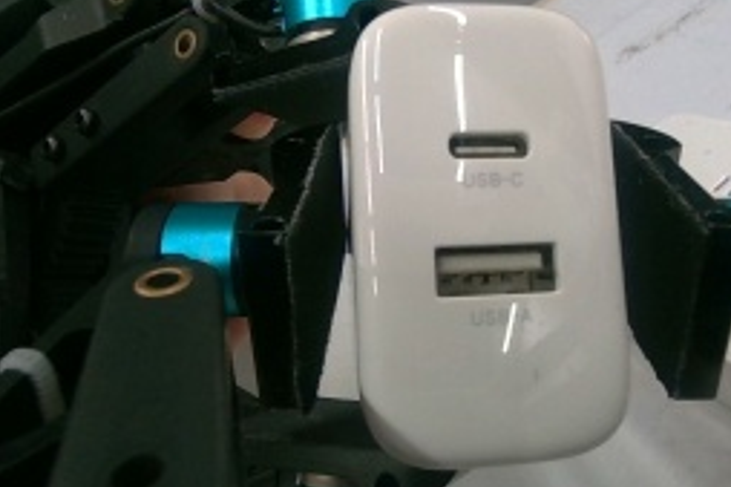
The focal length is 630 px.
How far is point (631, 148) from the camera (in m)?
0.085
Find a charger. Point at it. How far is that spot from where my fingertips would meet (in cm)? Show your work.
Where the fingertips would meet: pixel (468, 255), depth ≈ 11.2 cm
Charger: pixel (493, 341), depth ≈ 6.8 cm
Ahead = object depth - fingertip depth = 6.8 - 11.2 = -4.4 cm
Right of the fingertips ≈ -0.1 cm
Down from the fingertips ≈ 0.6 cm
Total distance = √(ahead² + right² + down²) = √((-4.4)² + (-0.1)² + 0.6²) = 4.4 cm
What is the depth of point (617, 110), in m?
0.355
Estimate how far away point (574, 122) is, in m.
0.072
